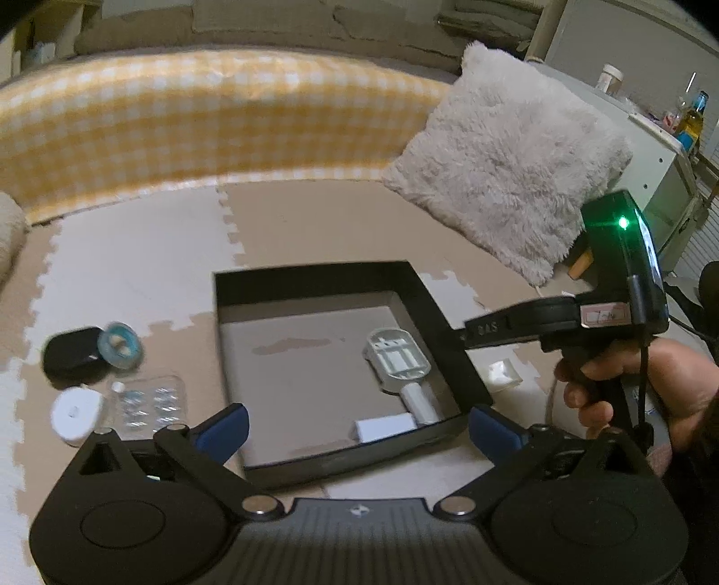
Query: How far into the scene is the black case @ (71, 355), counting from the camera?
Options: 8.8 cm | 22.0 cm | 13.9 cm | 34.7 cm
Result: 22.0 cm
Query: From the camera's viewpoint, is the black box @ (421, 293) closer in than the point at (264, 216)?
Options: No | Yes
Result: Yes
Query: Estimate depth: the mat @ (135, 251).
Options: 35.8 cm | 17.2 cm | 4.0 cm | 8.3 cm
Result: 35.8 cm
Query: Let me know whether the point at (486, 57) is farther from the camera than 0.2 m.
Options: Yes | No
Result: Yes
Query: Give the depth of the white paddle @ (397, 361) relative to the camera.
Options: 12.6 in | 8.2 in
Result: 12.6 in
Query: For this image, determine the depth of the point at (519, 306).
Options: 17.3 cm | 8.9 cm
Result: 17.3 cm
